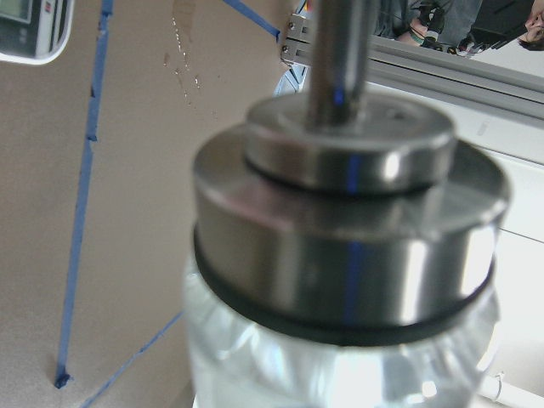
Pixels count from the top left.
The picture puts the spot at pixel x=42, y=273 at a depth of 26.2 cm.
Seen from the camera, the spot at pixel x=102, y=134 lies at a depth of 27.4 cm.
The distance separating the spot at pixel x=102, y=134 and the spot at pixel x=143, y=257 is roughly 15.6 cm.
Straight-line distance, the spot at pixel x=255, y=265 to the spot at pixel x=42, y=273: 14.2 cm.
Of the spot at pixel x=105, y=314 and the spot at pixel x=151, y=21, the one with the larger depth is the spot at pixel x=105, y=314.
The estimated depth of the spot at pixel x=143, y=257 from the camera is 39.2 cm.
